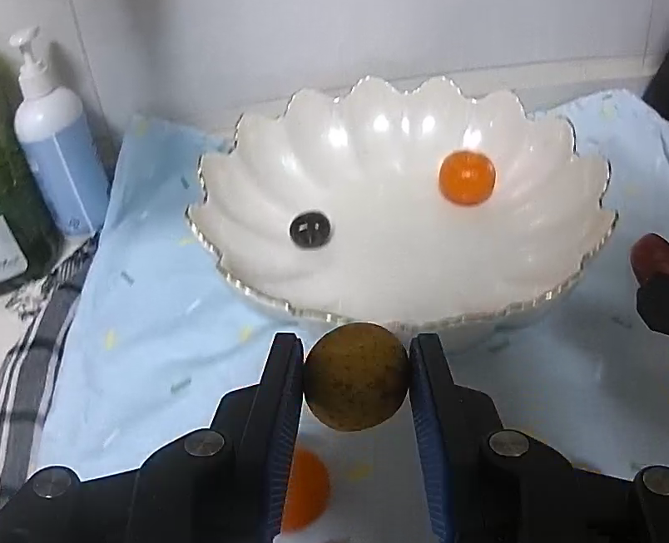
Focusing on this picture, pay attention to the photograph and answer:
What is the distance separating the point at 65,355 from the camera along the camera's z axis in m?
0.31

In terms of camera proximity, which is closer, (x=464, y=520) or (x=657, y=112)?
(x=464, y=520)

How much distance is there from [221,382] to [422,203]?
208 millimetres

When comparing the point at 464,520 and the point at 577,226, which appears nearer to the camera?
the point at 464,520

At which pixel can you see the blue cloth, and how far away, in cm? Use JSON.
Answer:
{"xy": [146, 318], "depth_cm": 33.5}

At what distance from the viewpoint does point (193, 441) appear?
8.2 centimetres

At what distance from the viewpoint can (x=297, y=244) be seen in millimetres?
360

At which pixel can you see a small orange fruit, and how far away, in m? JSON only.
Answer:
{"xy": [468, 177], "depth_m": 0.369}

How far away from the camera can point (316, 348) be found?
0.12 metres

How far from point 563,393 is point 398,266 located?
141mm

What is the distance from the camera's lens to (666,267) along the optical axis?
0.14 metres

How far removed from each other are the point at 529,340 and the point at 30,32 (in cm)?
40.2

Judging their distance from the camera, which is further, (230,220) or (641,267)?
(230,220)

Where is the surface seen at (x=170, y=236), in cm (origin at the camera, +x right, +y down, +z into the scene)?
(-13.2, -2.6, 39.7)

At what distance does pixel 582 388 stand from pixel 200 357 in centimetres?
22.8

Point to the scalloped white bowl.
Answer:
(528,293)

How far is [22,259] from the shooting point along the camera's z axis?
357mm

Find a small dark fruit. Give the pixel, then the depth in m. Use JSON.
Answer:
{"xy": [312, 229], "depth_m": 0.352}

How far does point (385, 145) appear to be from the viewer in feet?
1.41

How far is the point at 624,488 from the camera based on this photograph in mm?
70

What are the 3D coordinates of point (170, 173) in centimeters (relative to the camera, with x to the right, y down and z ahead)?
(-14.3, -8.3, 42.3)
